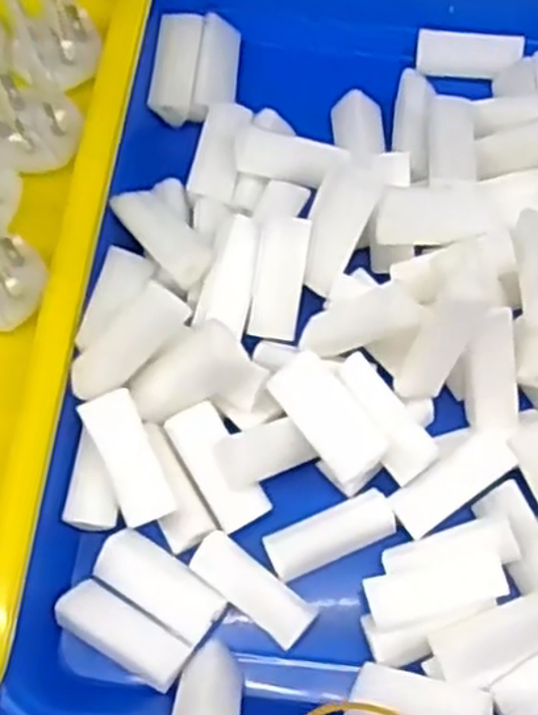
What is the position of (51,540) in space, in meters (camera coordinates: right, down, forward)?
(-0.074, 0.063, 0.295)

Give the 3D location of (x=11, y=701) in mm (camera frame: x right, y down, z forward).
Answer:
(-81, 109, 269)

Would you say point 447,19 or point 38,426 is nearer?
point 38,426

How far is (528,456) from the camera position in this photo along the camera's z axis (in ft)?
0.94

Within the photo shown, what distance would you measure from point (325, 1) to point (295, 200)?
0.11m

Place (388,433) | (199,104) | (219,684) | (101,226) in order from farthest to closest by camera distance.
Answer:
(199,104) > (101,226) > (388,433) > (219,684)

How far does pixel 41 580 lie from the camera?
28.8cm

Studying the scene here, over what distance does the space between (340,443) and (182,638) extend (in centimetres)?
8.6

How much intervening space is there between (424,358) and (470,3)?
19.1cm

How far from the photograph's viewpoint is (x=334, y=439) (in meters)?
0.29

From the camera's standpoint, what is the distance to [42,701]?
274mm

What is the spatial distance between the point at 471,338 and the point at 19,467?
0.518 feet

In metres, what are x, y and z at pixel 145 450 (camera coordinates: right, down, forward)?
(-0.042, 0.032, 0.297)

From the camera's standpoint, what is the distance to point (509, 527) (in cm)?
28.2

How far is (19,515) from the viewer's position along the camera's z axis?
0.937ft

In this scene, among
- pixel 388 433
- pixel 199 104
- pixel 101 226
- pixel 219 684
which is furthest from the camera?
pixel 199 104

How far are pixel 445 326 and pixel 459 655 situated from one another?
10.9 cm

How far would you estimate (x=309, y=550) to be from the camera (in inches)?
11.74

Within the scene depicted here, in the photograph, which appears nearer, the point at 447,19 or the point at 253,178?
the point at 253,178

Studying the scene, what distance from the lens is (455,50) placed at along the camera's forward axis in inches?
14.94

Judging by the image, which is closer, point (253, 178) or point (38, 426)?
point (38, 426)

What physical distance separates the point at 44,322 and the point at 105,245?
0.133 feet

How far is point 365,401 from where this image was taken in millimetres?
291
